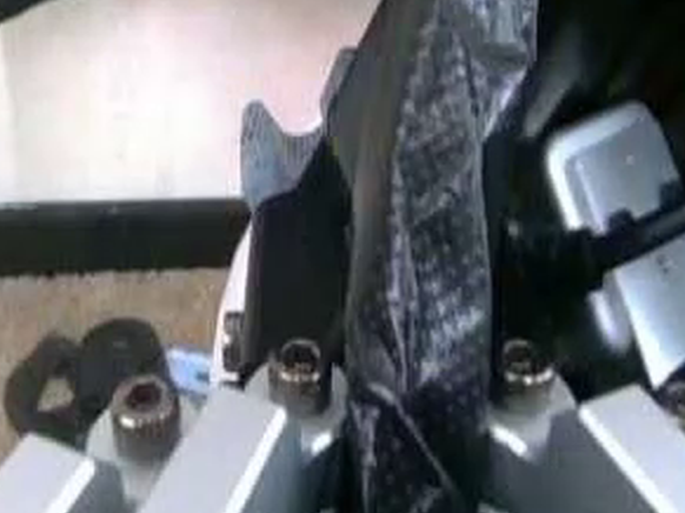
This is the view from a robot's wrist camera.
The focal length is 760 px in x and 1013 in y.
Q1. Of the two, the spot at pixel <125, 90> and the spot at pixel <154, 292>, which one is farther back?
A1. spot at pixel <154, 292>

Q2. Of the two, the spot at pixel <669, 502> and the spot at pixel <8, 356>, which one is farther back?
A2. spot at pixel <8, 356>

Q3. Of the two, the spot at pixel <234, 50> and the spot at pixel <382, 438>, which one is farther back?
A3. spot at pixel <234, 50>

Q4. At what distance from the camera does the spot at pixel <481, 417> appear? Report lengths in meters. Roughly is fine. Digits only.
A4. 0.09

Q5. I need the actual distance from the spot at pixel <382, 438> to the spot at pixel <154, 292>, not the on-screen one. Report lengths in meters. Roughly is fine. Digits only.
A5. 0.51

